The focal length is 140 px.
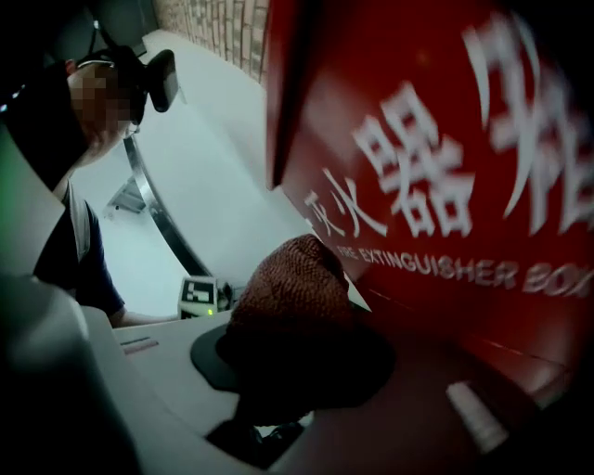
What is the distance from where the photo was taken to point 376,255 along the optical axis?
150mm

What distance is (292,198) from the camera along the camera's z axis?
0.24 m

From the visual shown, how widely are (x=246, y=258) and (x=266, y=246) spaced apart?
0.10 metres

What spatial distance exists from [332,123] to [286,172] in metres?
0.12

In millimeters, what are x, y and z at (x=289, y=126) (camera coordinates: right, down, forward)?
(-7, -99, 109)

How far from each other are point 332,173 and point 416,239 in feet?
0.29

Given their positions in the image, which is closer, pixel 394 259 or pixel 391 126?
pixel 391 126

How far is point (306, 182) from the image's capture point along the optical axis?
164 millimetres

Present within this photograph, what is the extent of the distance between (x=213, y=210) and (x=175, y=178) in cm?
21.4

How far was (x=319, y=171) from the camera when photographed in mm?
128

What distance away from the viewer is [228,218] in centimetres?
49.3

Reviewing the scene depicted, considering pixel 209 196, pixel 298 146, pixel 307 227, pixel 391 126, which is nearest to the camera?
pixel 391 126

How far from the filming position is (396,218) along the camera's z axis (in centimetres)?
9.3

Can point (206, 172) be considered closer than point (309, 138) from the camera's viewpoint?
No

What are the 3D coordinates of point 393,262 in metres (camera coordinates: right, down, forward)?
(0.102, 0.029, 0.131)

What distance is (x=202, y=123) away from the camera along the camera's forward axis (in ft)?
1.25

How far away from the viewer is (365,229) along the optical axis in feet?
0.45
